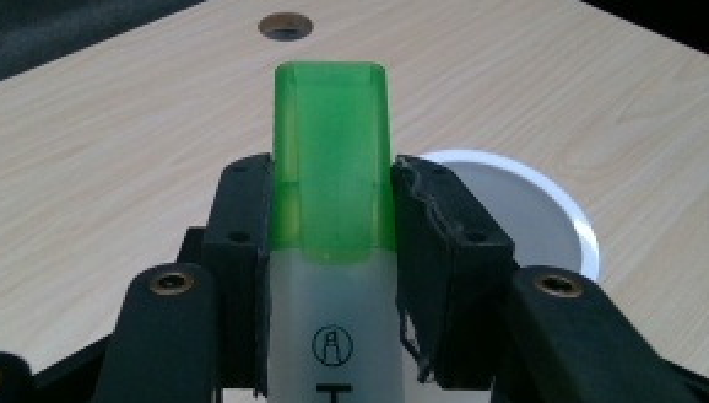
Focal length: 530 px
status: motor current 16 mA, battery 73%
<question>Say which is more distant from the camera: the spot at column 121, row 43 or the highlighter @ column 329, row 249. Use a full sentence.</question>
<answer>Measured from the camera, the farther of the spot at column 121, row 43 and the highlighter @ column 329, row 249 is the spot at column 121, row 43.</answer>
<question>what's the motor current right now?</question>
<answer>16 mA</answer>
<question>Compute the norm of the vector from the highlighter @ column 329, row 249 to the spot at column 180, row 273. No need to be exact. Use a full sentence.</question>
<answer>The distance from the highlighter @ column 329, row 249 to the spot at column 180, row 273 is 3 centimetres.</answer>
<question>Estimate how far the spot at column 383, row 197 lies from the spot at column 121, row 43 in the physical scene. No need to be exact. Use a full sentence.</question>
<answer>The spot at column 121, row 43 and the spot at column 383, row 197 are 42 centimetres apart.</answer>
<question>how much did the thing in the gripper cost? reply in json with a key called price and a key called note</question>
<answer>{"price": null, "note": "can't tell the price from a photo"}</answer>
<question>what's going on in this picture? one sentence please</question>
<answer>a black gripper is holding a pen-like item with a green cap over a light wood table, with a round white-rimmed dish behind it.</answer>
<question>Need depth of the spot at column 180, row 273 from the camera. No need to be exact. Use a full sentence.</question>
<answer>By my estimate, the spot at column 180, row 273 is 7 centimetres from the camera.</answer>
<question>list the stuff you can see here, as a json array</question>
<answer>["black gripper jaws", "pen-like item with a green cap", "round dish with a white rim", "light wood table", "round hole in the table"]</answer>
